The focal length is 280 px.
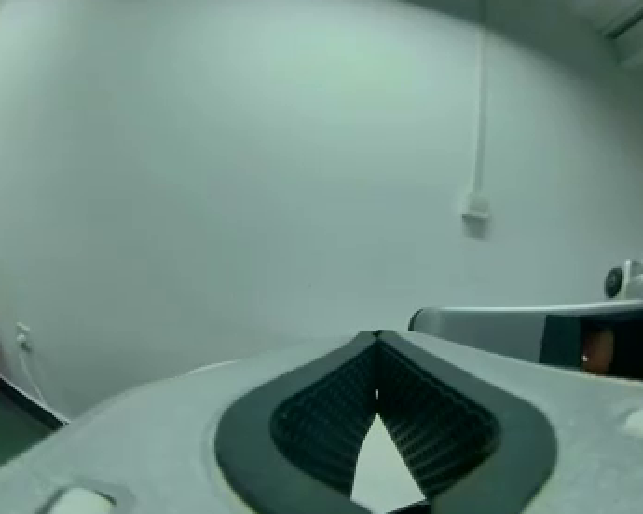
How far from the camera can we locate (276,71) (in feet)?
2.911

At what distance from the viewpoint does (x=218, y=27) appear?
88.1cm

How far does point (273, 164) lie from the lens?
90.9cm

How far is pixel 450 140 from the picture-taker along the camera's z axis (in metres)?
0.880

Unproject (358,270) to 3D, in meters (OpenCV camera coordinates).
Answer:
(0.119, 0.047, 0.920)

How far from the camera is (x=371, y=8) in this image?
0.850 metres

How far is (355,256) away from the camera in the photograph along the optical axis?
91.7 centimetres

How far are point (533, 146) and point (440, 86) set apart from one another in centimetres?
47.3

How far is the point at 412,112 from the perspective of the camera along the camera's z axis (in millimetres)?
878

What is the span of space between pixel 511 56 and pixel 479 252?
2.978ft

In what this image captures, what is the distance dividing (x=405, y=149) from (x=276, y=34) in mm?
677

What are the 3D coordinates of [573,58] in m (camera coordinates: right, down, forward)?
(1.253, -0.973, 0.821)

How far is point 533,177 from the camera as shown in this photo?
2.886ft

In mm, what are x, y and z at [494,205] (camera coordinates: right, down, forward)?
(634, -171, 892)

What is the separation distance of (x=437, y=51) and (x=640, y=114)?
4.536 feet

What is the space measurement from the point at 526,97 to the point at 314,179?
0.978 meters

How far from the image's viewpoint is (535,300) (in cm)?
91.3

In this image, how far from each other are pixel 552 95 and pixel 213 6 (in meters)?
1.563
